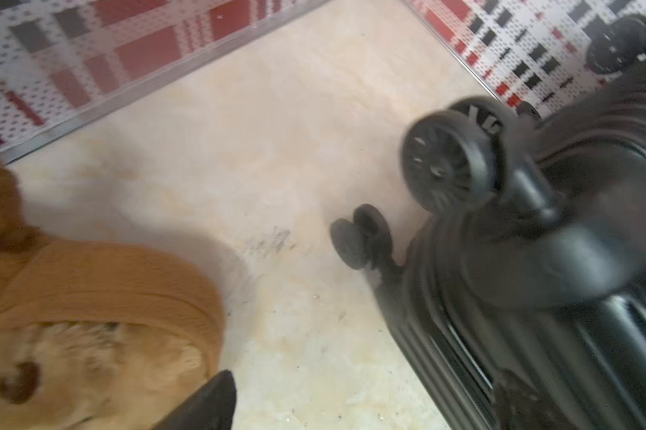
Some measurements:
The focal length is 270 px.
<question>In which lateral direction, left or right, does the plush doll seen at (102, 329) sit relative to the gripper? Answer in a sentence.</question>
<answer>Aligning the TCP with the plush doll seen at (102, 329) requires a shift to the left.</answer>
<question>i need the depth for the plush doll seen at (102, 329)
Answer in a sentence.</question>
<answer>The camera sees the plush doll seen at (102, 329) at a depth of 13.2 cm.</answer>
